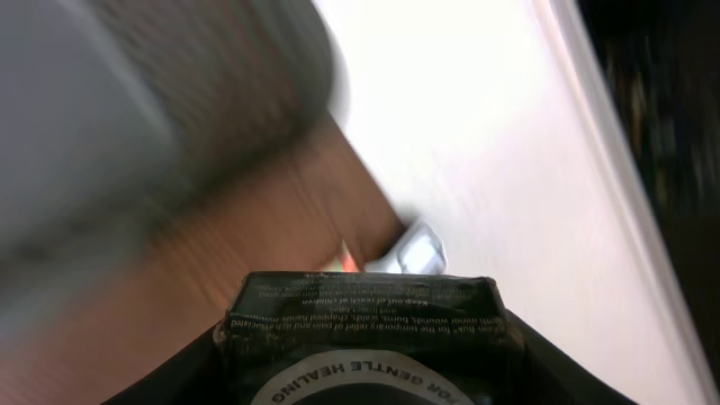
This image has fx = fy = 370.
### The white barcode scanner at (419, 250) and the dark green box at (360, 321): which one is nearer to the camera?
the dark green box

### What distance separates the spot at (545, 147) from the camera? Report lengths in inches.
roughly 19.0 inches

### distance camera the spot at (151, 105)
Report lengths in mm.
roughly 407 millimeters

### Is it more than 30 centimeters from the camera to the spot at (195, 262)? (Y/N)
Y

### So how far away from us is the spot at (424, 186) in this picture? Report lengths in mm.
roughly 642 millimeters

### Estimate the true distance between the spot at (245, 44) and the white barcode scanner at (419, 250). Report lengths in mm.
roughly 426 millimeters

